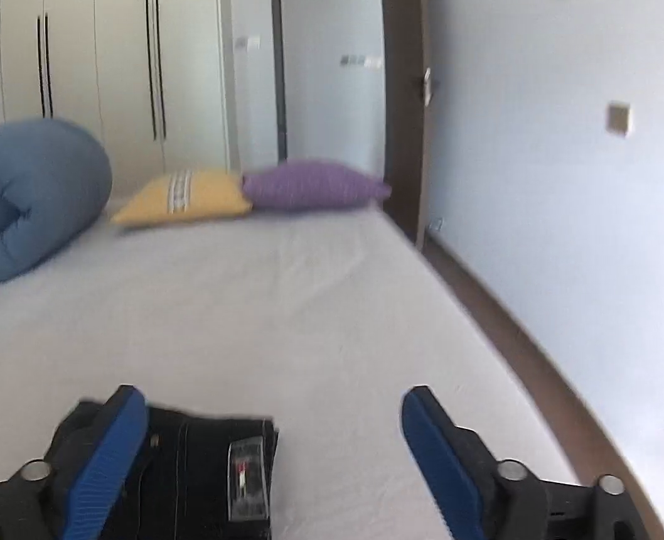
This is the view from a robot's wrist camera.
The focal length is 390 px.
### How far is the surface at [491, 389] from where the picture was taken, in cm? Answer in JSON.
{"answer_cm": 46.8}

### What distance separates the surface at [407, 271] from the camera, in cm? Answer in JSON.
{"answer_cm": 79.1}

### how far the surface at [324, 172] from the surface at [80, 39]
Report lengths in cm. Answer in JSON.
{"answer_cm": 216.5}

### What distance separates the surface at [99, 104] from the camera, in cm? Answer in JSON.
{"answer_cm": 213.1}

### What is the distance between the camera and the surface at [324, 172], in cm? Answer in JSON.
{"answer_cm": 115.5}

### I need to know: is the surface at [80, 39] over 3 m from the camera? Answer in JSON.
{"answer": false}

